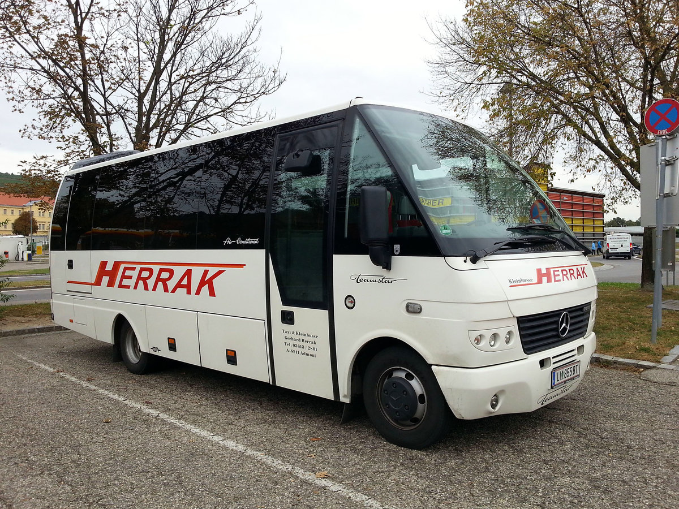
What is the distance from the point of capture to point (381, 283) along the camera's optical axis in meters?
4.26

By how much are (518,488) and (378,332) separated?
145 centimetres

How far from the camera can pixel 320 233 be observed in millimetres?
4707

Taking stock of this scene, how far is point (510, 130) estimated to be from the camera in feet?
41.7

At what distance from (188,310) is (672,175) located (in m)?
6.65

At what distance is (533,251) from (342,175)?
1.67 meters

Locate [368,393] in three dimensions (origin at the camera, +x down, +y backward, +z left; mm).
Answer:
(1146, -4465, -235)

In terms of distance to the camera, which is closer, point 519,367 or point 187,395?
point 519,367

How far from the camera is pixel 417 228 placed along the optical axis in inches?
160

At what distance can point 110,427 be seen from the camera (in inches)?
200

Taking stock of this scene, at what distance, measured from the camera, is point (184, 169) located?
643cm

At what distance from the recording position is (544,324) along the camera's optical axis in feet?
13.6

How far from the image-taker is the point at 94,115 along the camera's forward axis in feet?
44.4

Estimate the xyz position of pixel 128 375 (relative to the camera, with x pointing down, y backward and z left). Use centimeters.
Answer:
(163, -734, 285)

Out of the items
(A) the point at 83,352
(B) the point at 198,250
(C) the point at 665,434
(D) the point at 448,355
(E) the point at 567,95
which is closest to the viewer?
(D) the point at 448,355

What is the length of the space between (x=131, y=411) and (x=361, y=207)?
3426 millimetres

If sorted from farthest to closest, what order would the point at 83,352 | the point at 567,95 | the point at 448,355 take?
the point at 567,95
the point at 83,352
the point at 448,355

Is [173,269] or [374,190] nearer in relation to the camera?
[374,190]

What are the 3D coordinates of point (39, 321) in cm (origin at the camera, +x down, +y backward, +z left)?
(147, -1188, 657)

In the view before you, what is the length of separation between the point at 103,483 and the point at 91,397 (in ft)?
8.35

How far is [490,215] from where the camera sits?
14.2 feet

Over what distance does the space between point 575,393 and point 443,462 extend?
2.41 meters
